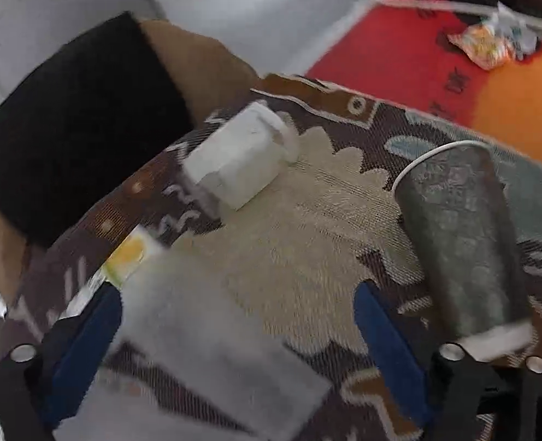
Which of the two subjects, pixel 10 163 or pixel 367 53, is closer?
pixel 10 163

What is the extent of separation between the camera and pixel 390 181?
12.01 inches

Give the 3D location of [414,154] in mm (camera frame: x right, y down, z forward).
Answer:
(145, -63, 310)

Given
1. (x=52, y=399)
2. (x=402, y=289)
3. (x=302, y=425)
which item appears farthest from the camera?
(x=402, y=289)

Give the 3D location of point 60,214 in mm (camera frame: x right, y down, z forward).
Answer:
(-278, -4, 383)

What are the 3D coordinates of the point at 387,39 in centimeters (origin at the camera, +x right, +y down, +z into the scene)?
(18.1, -26.3, 42.9)

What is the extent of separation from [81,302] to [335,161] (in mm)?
279

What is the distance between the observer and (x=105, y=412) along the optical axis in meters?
0.20

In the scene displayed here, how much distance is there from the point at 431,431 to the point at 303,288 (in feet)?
0.75

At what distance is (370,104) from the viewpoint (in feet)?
1.15

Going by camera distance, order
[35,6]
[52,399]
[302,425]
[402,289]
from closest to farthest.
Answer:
[52,399] < [302,425] < [402,289] < [35,6]

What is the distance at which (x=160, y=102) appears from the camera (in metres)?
0.41

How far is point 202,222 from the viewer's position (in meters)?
0.34

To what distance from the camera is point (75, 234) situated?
31.6 centimetres

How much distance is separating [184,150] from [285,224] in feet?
0.47

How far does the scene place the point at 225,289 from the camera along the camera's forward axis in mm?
297

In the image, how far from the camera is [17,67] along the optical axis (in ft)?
3.30

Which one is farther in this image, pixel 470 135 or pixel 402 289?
pixel 470 135

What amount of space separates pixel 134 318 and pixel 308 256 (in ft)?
0.50

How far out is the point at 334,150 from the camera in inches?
13.53

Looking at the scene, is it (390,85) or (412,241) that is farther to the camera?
(390,85)

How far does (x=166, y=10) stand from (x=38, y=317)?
5.338ft

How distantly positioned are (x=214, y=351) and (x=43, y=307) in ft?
0.67
